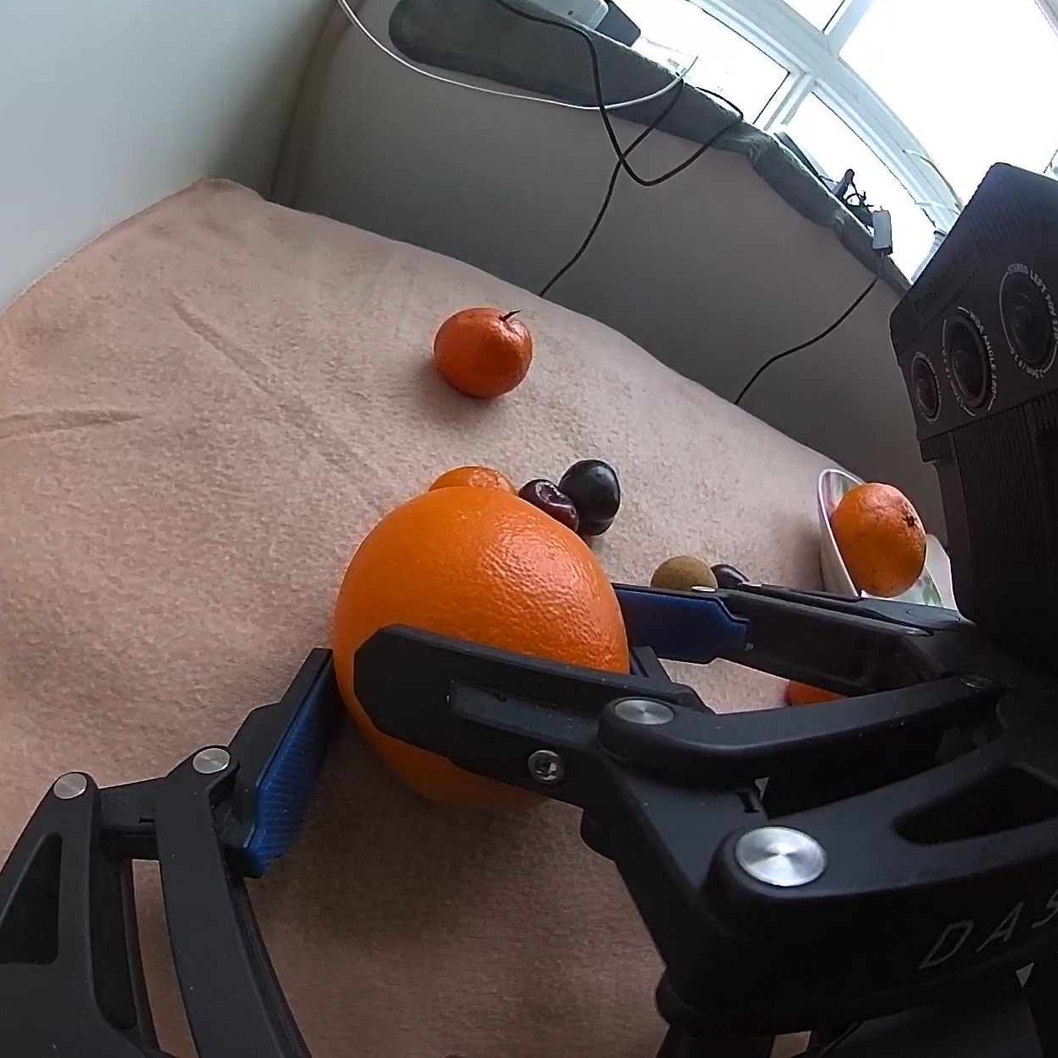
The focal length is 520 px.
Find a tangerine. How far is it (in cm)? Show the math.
Pixel: (482, 347)
Edges: (433, 352), (532, 352)
Span in pixels = 532 - 433 = 99 px
Actual span ≈ 4.0 cm
Distance from the camera = focal length * actual span / span in pixels = 520 * 4.0 / 99 = 21.0 cm
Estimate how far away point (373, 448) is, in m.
0.173
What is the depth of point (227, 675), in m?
0.109
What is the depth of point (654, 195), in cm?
35.3
